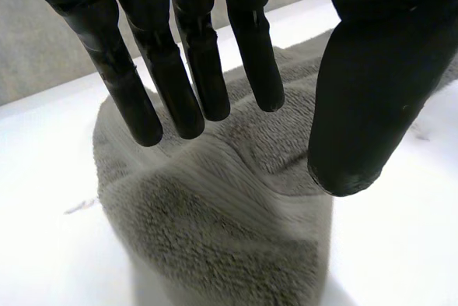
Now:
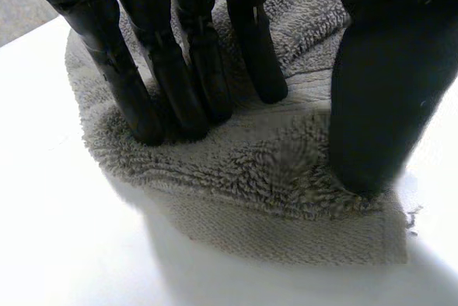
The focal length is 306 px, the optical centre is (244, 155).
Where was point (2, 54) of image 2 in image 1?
[38, 101]
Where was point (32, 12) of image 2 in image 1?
[70, 67]
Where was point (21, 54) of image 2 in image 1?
[54, 106]
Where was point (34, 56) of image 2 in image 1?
[65, 111]
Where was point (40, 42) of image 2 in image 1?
[72, 98]
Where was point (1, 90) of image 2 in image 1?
[32, 140]
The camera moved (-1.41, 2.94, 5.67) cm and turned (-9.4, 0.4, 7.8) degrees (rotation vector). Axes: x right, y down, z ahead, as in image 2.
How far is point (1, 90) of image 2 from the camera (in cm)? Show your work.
In image 1: (32, 140)
Lens distortion: small
With the camera's turn undone = (32, 140) rotated by (9.4, -0.4, -7.8) degrees = (22, 119)
Shift in y = 119 − 90 = 29 px
Pixels from centre = 119 − 155 = -36 px
Depth = (focal length × move down − pixels from centre × move ahead) / shift = (306 × 2.94 − (-36) × 5.67) / 29 = (899.64 − (-204.12)) / 29 = 1103.76 / 29 = 38.1 cm
